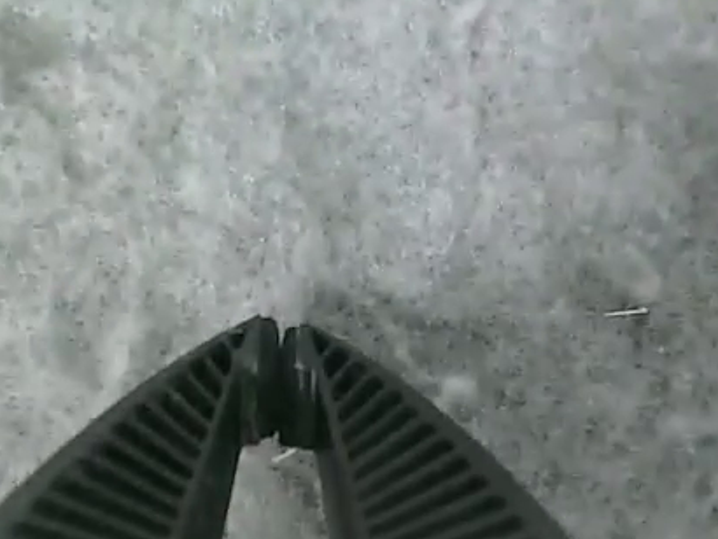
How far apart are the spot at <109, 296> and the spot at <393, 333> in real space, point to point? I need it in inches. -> 1.9
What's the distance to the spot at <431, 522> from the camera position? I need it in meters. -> 0.090
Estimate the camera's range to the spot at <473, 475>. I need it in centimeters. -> 9.6
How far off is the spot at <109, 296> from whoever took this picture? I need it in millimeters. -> 133
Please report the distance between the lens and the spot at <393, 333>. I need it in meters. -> 0.138
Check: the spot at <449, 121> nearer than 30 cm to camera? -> Yes.
